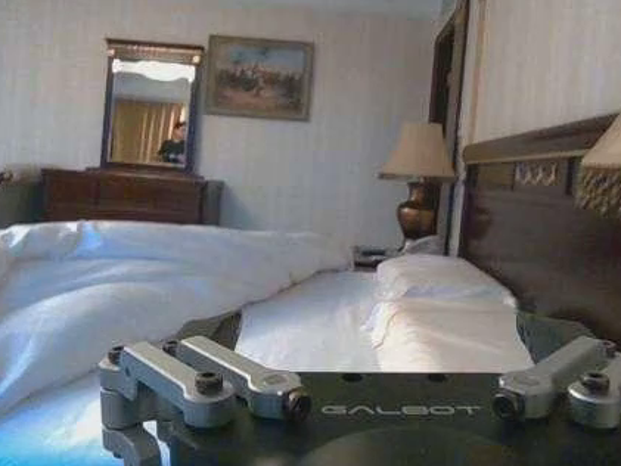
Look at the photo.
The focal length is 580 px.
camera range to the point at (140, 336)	1.3m
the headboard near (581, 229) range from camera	1.4m
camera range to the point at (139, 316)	1.3m
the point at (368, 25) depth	4.3m
